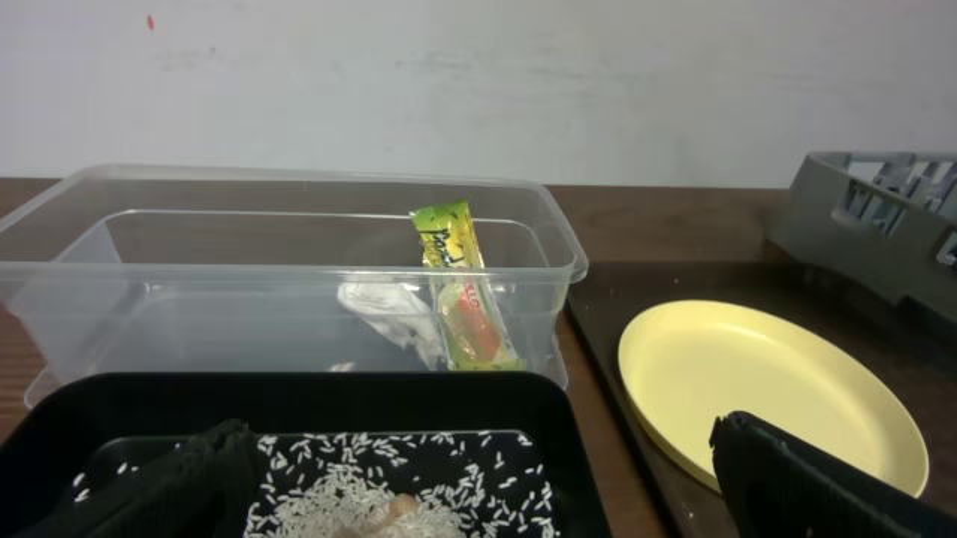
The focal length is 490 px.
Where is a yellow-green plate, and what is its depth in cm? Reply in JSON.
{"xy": [715, 359], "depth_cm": 36.5}
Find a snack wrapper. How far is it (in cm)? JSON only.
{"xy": [473, 328], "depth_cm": 28.2}
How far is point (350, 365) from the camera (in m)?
0.29
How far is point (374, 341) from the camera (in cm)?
27.7
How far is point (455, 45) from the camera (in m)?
0.53
